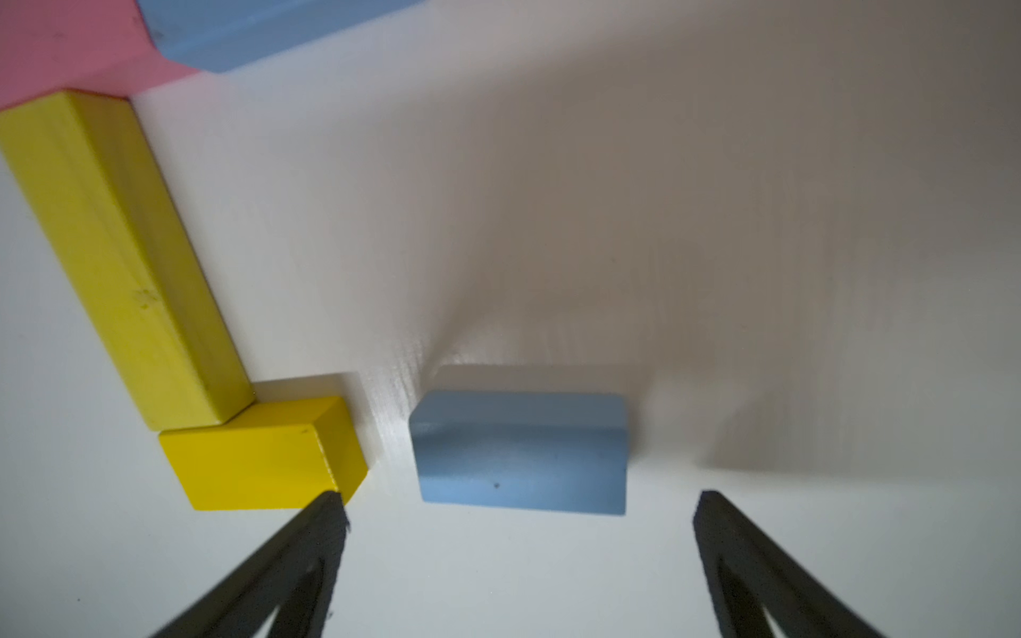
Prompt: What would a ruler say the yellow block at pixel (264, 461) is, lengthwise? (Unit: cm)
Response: approximately 6.4 centimeters

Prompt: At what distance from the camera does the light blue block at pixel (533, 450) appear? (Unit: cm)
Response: approximately 9.6 centimeters

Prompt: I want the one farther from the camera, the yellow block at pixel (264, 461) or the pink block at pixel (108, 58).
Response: the yellow block

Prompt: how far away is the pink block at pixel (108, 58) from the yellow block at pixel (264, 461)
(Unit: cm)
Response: approximately 10.5 centimeters

